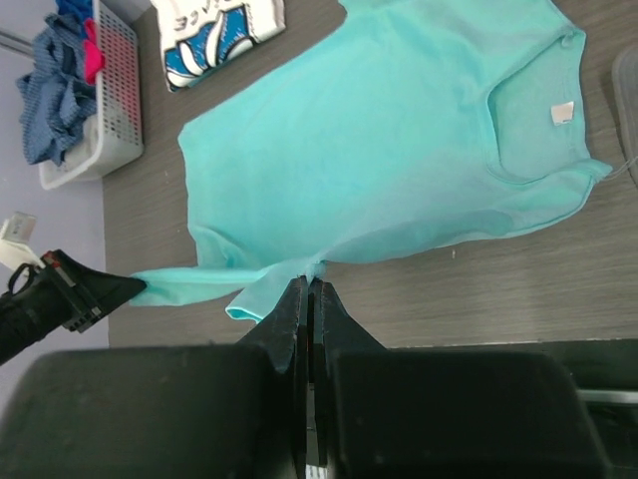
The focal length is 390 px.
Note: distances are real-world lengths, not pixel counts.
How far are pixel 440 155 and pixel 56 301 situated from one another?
46.6cm

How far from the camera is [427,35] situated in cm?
44.3

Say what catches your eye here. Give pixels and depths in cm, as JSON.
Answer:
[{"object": "small white label", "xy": [560, 112], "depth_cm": 36.4}]

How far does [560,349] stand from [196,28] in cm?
67.1

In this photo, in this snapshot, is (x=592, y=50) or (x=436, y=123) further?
(x=436, y=123)

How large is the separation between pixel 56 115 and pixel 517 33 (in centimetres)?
73.2

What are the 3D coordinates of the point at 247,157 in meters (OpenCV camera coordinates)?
(-0.112, -0.126, 0.602)

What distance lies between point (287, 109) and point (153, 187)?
349 mm

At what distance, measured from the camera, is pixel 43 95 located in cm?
71.5

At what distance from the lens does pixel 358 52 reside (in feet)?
1.624

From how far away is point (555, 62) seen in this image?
368mm

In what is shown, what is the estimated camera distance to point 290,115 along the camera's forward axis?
55.4 cm

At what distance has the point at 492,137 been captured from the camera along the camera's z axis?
0.396 m

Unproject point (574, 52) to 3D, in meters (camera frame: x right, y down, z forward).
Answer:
(0.236, -0.173, 0.359)

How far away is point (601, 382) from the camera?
0.344 meters

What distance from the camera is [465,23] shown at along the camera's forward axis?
1.374ft

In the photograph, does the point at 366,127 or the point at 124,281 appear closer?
the point at 366,127

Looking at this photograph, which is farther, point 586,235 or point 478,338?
point 478,338
